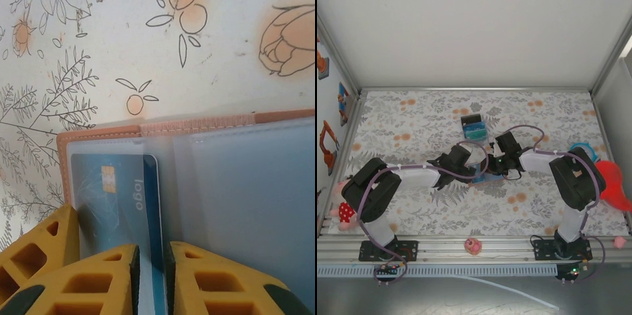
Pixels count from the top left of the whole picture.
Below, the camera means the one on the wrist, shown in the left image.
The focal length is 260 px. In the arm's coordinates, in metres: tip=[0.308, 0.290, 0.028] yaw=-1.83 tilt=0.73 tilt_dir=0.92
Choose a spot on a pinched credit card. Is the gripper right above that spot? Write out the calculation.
Pinched credit card: at (112, 201)
Going straight down, the gripper lands at: (162, 249)
Error right in the image ≈ -0.025 m
Error up in the image ≈ 0.013 m
Image right, in the arm's axes = (cos(yaw), sin(yaw)) = (cos(-1.83), sin(-1.83)) = (-0.256, -0.967)
Image up, in the arm's axes = (-sin(yaw), cos(yaw)) = (0.967, -0.256)
Move = error right × image right + error up × image up = -0.025 × (-0.256, -0.967) + 0.013 × (0.967, -0.256) = (0.019, 0.021) m
Goal = tip + move = (0.308, 0.290) + (0.019, 0.021) = (0.327, 0.311) m
Distance to move = √(0.019² + 0.021²) = 0.028 m
Lined up (within 0.02 m)? 0.028 ≥ 0.02, so no
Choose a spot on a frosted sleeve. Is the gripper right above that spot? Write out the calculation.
Frosted sleeve: at (271, 214)
Going straight down, the gripper lands at: (162, 249)
Error right in the image ≈ 0.035 m
Error up in the image ≈ 0.021 m
Image right, in the arm's axes = (cos(yaw), sin(yaw)) = (cos(-1.83), sin(-1.83)) = (-0.256, -0.967)
Image up, in the arm's axes = (-sin(yaw), cos(yaw)) = (0.967, -0.256)
Move = error right × image right + error up × image up = 0.035 × (-0.256, -0.967) + 0.021 × (0.967, -0.256) = (0.011, -0.039) m
Goal = tip + move = (0.308, 0.290) + (0.011, -0.039) = (0.319, 0.251) m
Distance to move = √(0.011² + (-0.039)²) = 0.041 m
Lined up (within 0.02 m)? 0.041 ≥ 0.02, so no
